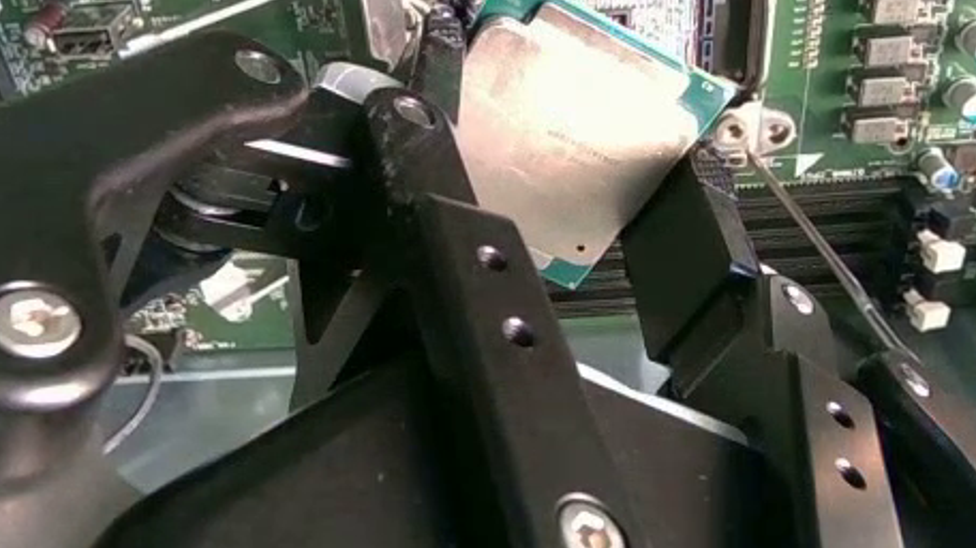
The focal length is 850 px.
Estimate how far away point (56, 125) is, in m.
0.082
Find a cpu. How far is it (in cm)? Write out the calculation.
Location: (576, 114)
Edge pixels: (475, 35), (653, 189)
Size in the image = sqrt((653 - 475)**2 + (189 - 35)**2) = 235 px
True size ~ 4.1 cm
Depth = focal length * true size / size in the image = 850 * 4.1 / 235 = 14.8 cm
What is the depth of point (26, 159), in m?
0.077
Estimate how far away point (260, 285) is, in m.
0.234
